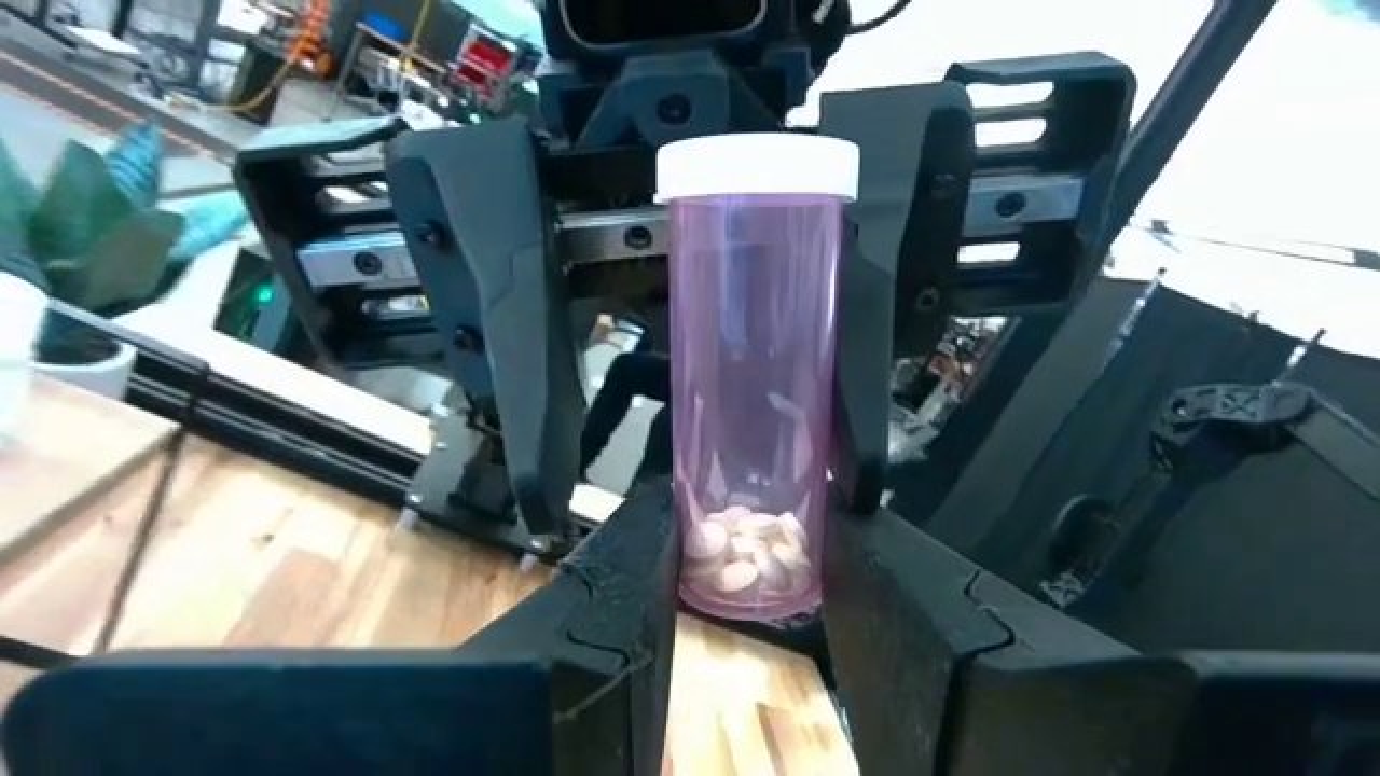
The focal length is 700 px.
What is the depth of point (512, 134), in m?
0.139
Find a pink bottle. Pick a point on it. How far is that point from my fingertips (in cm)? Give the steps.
Where the fingertips would meet: pixel (759, 516), depth ~ 11.0 cm
Pink bottle: pixel (755, 190), depth ~ 9.0 cm
Ahead = object depth - fingertip depth = 9.0 - 11.0 = -2.0 cm
Right of the fingertips ~ -0.2 cm
Down from the fingertips ~ -4.5 cm
Straight-line distance = sqrt(ahead**2 + right**2 + down**2) = sqrt((-2.0)**2 + (-0.2)**2 + (-4.5)**2) = 4.9 cm
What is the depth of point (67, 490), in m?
0.252
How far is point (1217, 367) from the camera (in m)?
2.381
